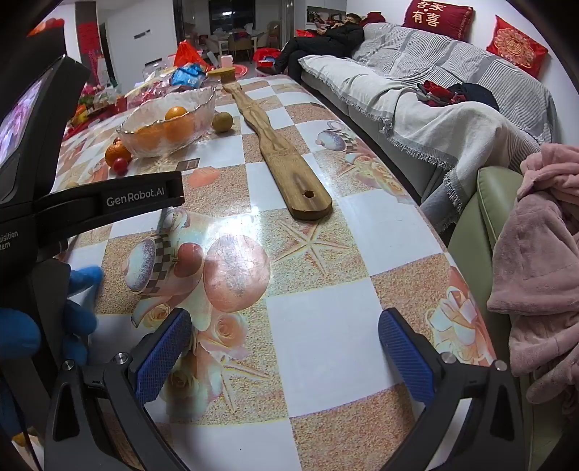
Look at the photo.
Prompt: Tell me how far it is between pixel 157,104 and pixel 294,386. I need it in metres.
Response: 0.35 m

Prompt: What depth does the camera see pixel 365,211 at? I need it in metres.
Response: 0.16 m

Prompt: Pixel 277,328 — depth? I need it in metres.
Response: 0.11 m

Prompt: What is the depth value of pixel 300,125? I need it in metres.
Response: 0.23 m

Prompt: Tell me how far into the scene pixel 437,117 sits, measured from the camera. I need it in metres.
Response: 0.51 m

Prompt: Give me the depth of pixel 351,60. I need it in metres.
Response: 1.28 m

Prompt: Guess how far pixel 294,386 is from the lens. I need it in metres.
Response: 0.10 m

